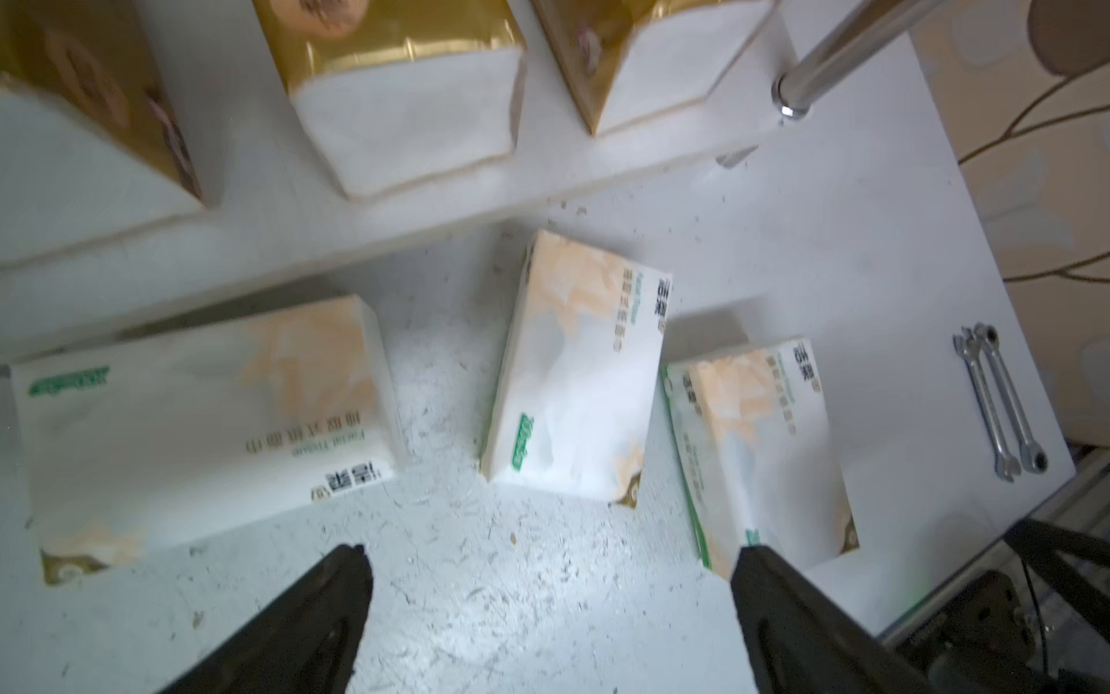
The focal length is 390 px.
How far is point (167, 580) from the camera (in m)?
0.202
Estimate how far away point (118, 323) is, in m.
0.163
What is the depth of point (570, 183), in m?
0.213
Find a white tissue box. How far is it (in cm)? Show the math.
Pixel: (765, 480)
Edge pixels: (685, 478), (829, 444)
Span in pixels = √((829 − 685)² + (478 − 444)²) = 148 px
Real span ≈ 9.1 cm
Distance from the camera = focal length × real span / span in pixels = 390 × 9.1 / 148 = 24.0 cm
